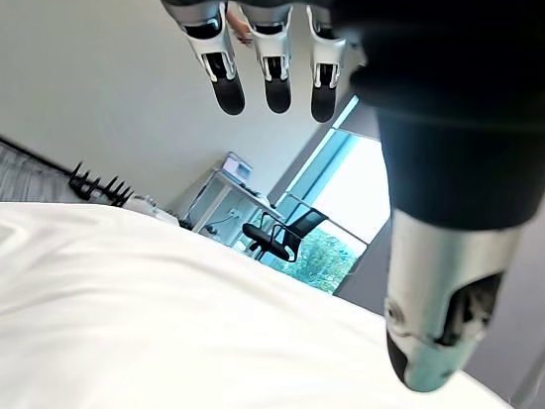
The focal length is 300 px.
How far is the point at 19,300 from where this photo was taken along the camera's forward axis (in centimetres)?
23.8

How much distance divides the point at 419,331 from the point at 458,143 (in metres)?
0.043

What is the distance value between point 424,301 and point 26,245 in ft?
1.123

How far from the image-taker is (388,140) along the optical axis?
5.7 centimetres

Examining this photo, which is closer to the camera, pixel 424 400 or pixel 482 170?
pixel 482 170

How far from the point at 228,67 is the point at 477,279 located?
0.508 feet

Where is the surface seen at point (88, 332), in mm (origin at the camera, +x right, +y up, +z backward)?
(-133, -93, -229)

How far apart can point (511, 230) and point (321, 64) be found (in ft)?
0.470

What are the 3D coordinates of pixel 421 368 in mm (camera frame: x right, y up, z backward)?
(37, -40, -71)

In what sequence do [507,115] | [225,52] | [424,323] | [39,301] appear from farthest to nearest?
[39,301], [225,52], [424,323], [507,115]

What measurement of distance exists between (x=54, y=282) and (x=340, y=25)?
30.0 cm

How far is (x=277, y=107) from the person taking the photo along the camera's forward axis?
0.674 feet

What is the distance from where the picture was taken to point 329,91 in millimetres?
185

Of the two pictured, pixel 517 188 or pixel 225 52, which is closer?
pixel 517 188

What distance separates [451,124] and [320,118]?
156 millimetres

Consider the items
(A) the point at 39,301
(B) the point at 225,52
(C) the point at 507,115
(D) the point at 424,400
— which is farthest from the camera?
(D) the point at 424,400

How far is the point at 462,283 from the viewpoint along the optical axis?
58 mm

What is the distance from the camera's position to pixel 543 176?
49mm

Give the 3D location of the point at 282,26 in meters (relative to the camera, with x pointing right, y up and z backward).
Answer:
(0.006, 0.092, -0.154)

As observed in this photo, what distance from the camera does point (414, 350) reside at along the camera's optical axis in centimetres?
7.0

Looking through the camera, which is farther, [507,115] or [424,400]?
[424,400]

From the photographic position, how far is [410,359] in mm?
72

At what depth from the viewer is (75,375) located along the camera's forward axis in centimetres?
19.6
